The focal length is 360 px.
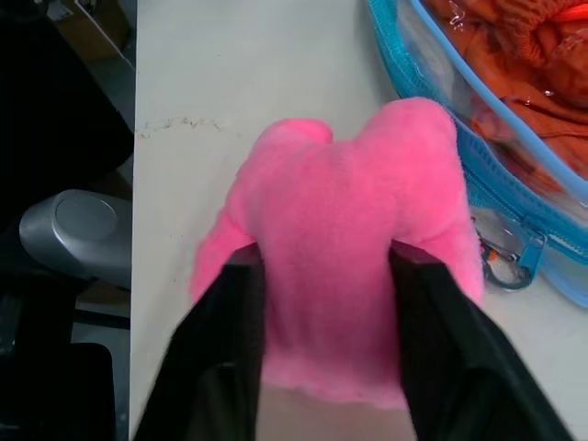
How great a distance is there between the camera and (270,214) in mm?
88

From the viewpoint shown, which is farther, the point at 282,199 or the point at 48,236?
the point at 48,236

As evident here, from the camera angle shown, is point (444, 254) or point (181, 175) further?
point (181, 175)

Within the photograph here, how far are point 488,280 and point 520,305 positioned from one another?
12 millimetres

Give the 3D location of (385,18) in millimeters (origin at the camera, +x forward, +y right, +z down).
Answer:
(174, 47, -97)

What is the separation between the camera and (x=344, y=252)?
0.080m

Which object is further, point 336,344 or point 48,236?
point 48,236

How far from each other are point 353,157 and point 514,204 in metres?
0.072

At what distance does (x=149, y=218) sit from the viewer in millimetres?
170

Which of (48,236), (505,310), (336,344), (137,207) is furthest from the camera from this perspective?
(48,236)

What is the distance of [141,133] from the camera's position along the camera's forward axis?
0.668 ft

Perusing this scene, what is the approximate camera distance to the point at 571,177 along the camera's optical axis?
0.358 feet

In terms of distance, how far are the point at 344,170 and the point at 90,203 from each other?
0.329 m

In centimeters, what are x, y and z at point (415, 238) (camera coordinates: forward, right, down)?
(9.0, 3.1, 0.5)

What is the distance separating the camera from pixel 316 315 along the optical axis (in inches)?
3.26

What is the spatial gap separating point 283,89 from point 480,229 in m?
0.123

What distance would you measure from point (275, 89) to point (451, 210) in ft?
0.444

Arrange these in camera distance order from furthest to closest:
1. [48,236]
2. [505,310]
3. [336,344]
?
[48,236] → [505,310] → [336,344]

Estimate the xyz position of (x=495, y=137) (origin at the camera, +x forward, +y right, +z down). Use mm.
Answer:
(129, 74, -29)

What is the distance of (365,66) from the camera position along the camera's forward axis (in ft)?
0.617

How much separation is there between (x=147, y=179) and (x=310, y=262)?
0.131 m

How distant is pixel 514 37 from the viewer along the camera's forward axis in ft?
0.436

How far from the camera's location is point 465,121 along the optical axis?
13.6cm
